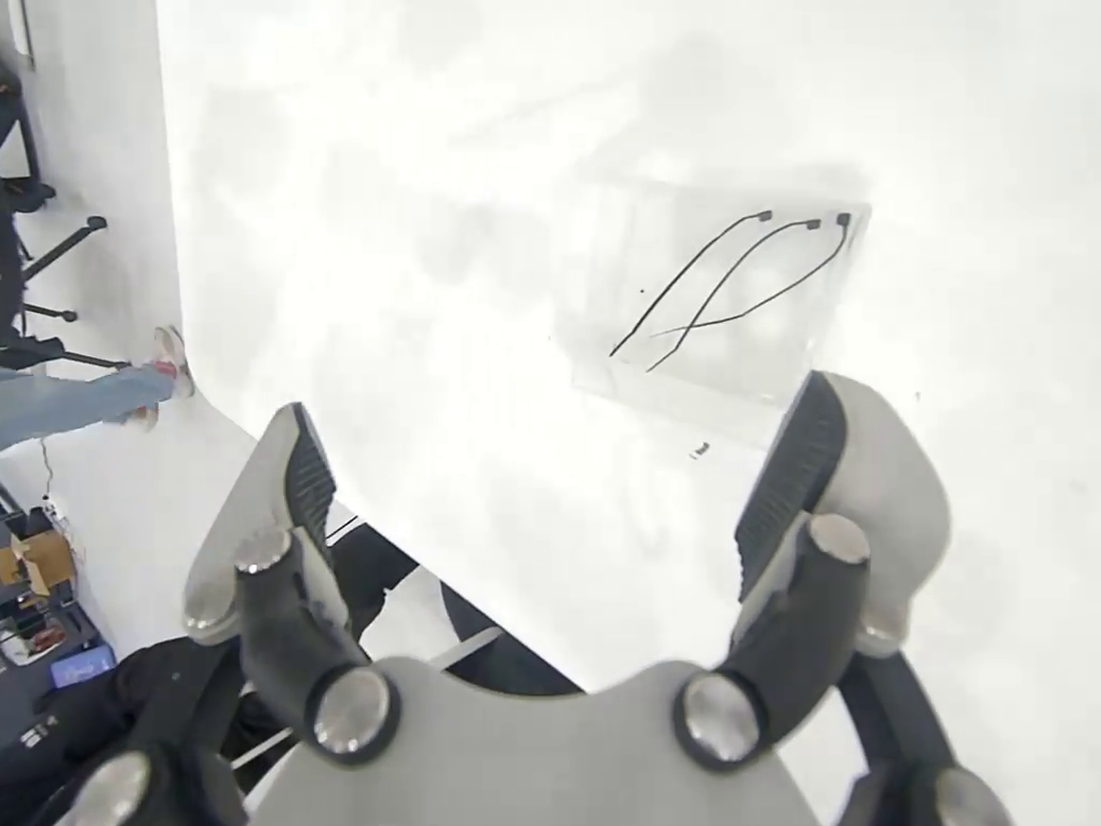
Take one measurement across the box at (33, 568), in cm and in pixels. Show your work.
Real size ≈ 37.3 cm
Edges: (29, 538), (38, 593)
Apparent size = √((38 − 29)² + (593 − 538)²) = 56 px
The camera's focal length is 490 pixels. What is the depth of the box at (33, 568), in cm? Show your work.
Distance from the camera = focal length × real size ÷ apparent size = 490 × 37.3 ÷ 56 = 326.4 cm
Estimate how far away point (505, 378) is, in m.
0.288
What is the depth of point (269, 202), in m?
0.352
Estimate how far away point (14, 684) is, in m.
3.176
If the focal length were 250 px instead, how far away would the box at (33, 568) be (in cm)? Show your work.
Distance from the camera = focal length × real size ÷ apparent size = 250 × 37.3 ÷ 56 = 166.5 cm
